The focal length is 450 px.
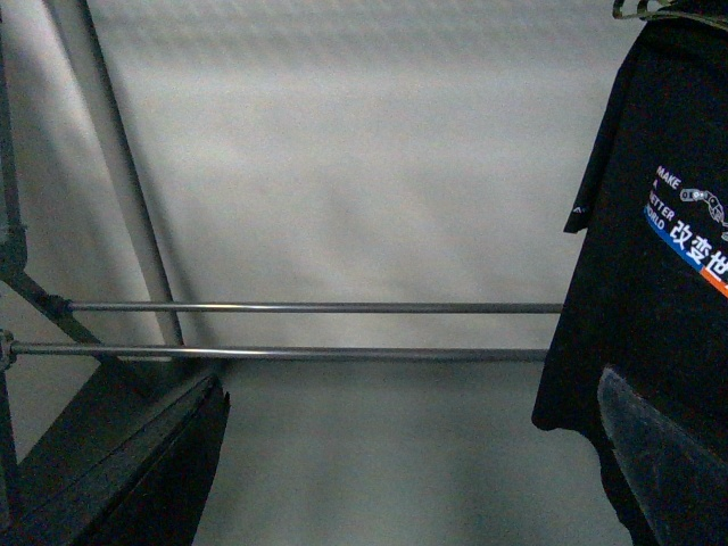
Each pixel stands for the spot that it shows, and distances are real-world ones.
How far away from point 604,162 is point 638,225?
0.114 m

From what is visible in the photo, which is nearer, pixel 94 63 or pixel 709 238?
pixel 709 238

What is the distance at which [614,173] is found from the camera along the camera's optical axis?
2.255 feet

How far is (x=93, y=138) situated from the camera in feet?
3.776

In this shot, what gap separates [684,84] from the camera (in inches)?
22.80

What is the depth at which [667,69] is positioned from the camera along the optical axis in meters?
0.597

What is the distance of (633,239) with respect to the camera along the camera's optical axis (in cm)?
72.3

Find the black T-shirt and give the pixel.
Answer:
[671,228]

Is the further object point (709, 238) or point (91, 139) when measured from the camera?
point (91, 139)

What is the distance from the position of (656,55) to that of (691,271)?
0.984 ft

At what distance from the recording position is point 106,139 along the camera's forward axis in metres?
1.184

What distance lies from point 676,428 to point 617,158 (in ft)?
2.337

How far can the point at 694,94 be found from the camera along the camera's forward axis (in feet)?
1.869

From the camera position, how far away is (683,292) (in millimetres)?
652

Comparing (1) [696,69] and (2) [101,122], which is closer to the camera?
(1) [696,69]

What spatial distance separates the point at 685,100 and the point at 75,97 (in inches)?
49.43

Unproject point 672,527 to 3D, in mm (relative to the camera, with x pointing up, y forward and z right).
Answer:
(-42, 77, 53)

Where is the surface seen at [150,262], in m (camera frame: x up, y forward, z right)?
(0.051, 1.398, -0.662)
